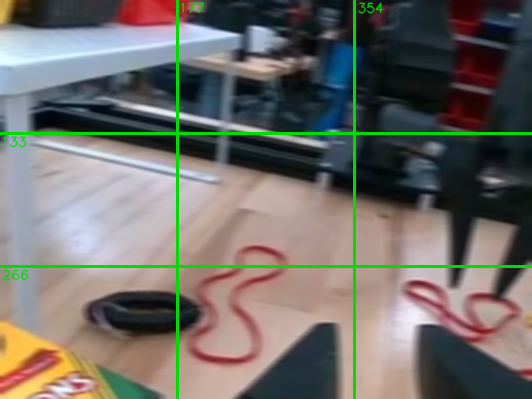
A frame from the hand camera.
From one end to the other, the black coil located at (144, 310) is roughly 6 cm.
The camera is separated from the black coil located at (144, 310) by 31 cm.
